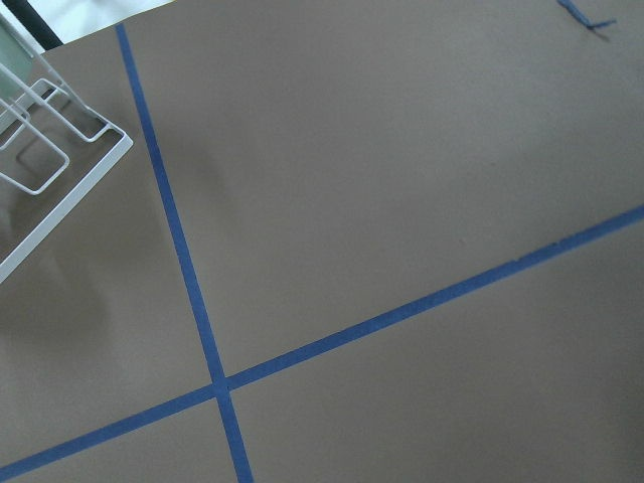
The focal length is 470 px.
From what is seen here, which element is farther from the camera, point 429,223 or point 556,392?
point 429,223

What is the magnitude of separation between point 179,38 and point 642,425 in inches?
19.96

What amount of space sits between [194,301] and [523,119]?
307mm

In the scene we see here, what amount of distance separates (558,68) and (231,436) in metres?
0.398

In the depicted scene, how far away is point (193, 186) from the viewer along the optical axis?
40.4cm

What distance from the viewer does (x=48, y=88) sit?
466 millimetres

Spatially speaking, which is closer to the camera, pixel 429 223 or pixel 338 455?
pixel 338 455

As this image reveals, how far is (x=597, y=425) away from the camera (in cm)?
29.9

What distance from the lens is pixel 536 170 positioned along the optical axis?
1.215ft

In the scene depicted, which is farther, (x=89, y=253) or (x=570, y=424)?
(x=89, y=253)

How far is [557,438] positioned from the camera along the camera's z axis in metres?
0.299

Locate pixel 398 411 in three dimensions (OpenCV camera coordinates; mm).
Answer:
(52, 113, 317)

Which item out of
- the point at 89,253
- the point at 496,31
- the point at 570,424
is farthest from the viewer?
the point at 496,31

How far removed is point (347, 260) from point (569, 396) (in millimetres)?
177

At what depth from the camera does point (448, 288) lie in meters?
0.344

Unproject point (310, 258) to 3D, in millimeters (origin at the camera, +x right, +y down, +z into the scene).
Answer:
(-10, 11, 366)

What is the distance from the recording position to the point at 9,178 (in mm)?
389

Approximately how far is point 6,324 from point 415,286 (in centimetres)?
32.7

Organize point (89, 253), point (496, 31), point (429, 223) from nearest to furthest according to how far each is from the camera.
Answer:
1. point (429, 223)
2. point (89, 253)
3. point (496, 31)

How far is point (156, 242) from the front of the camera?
1.273 feet

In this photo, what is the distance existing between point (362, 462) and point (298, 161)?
238 mm

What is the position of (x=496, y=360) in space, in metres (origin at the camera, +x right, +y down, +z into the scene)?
(0.119, 0.080, 0.321)

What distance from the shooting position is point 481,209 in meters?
0.364
